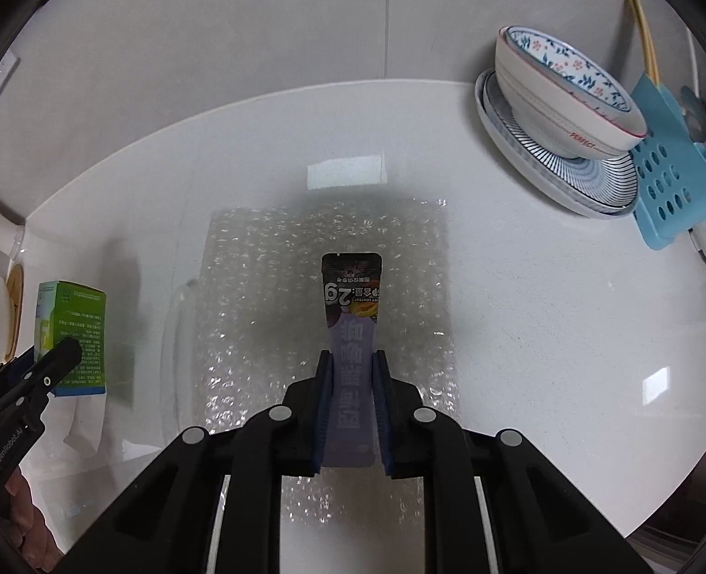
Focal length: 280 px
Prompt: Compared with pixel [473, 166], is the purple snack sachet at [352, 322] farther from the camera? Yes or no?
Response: No.

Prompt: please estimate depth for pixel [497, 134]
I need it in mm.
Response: Approximately 175 mm.

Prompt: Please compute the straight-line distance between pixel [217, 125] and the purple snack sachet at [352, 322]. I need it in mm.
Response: Approximately 260 mm.

